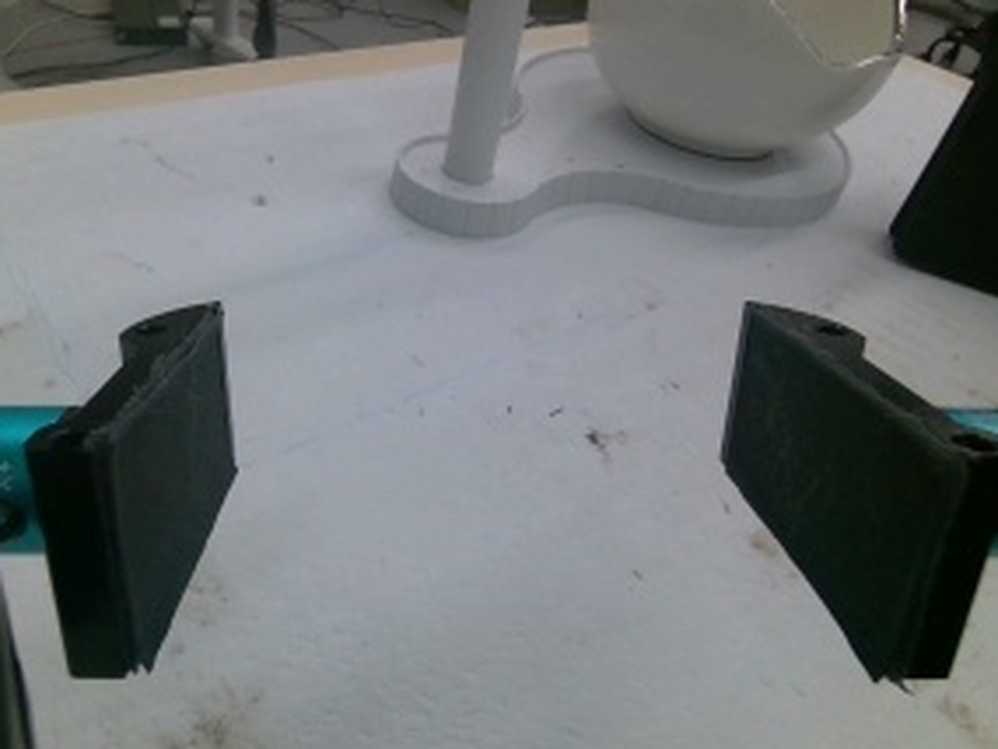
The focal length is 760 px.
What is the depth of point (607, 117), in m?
0.37
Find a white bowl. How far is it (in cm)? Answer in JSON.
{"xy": [744, 22], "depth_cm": 28.7}
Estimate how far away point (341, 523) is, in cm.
18.7
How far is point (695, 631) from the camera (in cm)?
17.7
